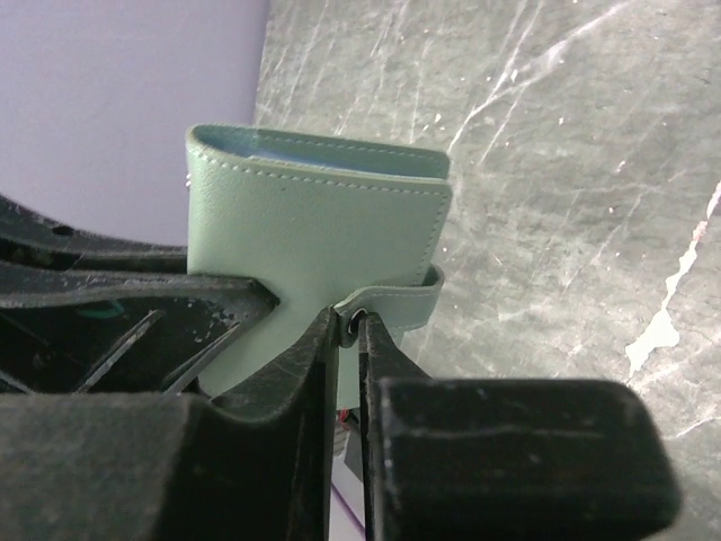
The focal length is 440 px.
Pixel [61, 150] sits 48 cm from the camera.
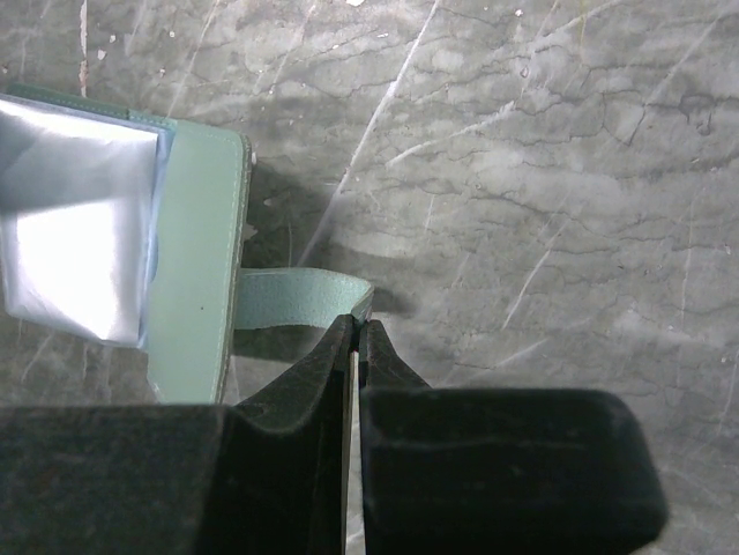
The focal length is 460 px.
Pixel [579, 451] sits 3 cm from the camera.
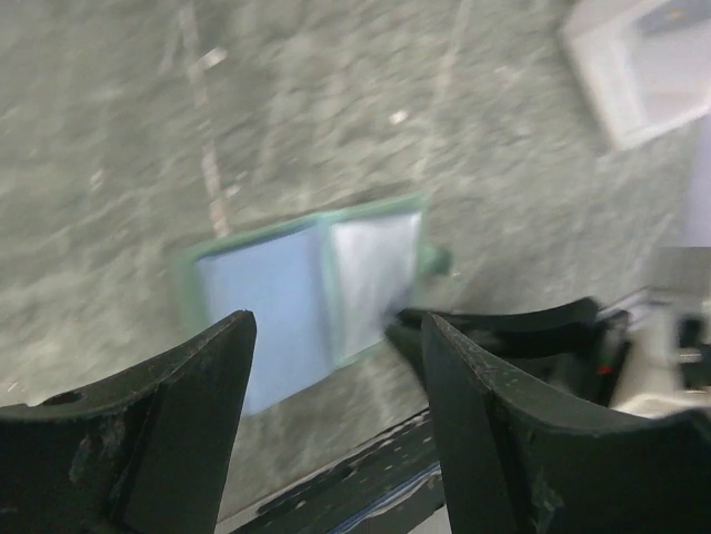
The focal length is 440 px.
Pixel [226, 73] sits 20 cm from the camera.
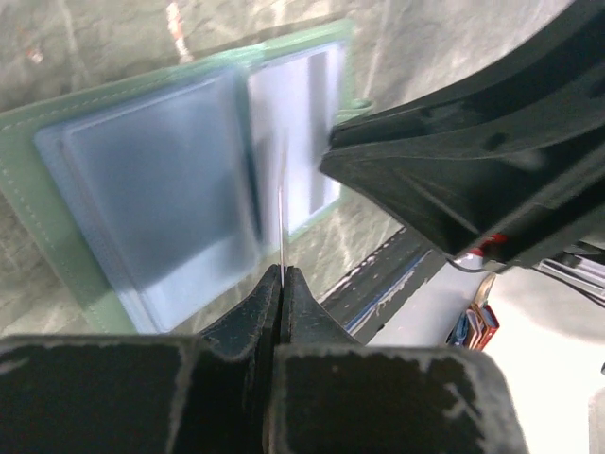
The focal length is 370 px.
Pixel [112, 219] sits 12 cm from the camera.
